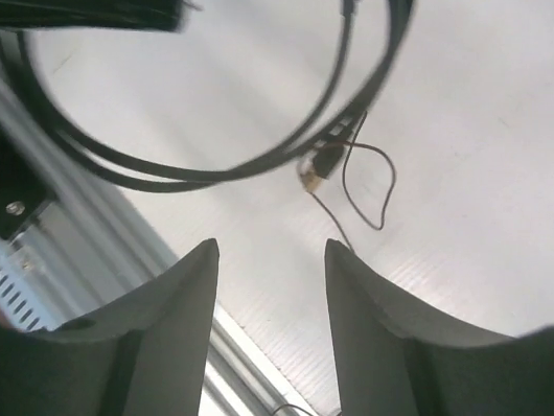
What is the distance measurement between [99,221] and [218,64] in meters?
0.184

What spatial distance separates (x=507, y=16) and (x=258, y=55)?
0.208 m

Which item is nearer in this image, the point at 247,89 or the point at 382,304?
the point at 382,304

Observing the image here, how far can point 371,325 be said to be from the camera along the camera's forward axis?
0.080 metres

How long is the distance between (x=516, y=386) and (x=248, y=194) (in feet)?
1.055

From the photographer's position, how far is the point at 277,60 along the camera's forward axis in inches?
14.29

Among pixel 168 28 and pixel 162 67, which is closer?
pixel 168 28

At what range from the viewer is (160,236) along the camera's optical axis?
1.205 ft

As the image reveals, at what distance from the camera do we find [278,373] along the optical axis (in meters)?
0.335

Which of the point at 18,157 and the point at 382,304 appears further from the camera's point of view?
the point at 18,157

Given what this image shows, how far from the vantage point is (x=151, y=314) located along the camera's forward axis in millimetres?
83

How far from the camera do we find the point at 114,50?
15.64 inches

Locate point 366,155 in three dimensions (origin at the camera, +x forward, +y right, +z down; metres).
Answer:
(0.339, 0.074, -0.044)

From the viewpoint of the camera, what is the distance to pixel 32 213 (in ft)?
1.267

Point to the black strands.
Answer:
[250,166]

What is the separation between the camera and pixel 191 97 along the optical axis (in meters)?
0.375

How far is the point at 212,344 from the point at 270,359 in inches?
2.02

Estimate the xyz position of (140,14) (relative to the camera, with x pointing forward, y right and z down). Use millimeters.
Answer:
(123, -42, -59)
